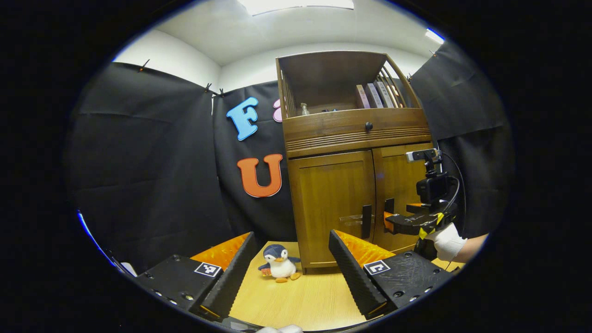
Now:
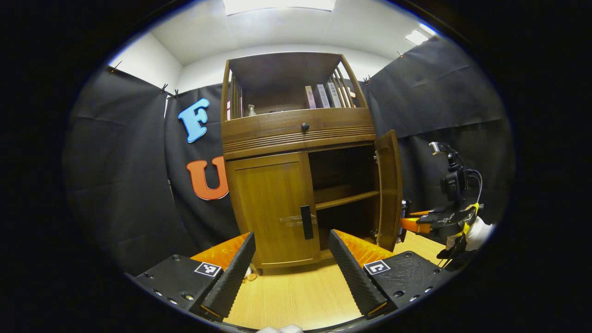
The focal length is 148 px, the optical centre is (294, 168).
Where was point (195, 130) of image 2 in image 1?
[245, 128]
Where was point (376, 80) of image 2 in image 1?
[417, 79]
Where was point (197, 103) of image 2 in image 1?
[246, 101]
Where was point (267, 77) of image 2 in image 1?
[317, 76]
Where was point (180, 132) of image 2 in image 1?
[230, 129]
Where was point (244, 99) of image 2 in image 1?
[295, 97]
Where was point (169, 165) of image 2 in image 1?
[218, 162]
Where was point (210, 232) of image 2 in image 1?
[255, 229]
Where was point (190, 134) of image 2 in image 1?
[240, 132]
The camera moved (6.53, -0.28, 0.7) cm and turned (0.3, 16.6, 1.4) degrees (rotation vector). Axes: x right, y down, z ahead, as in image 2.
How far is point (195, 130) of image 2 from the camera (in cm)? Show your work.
Same point in image 1: (245, 128)
Lens distortion: too large to triangulate
Estimated depth ≈ 79.8 cm
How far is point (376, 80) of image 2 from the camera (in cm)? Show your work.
Same point in image 1: (417, 79)
Lens distortion: too large to triangulate
Estimated depth ≈ 92.4 cm
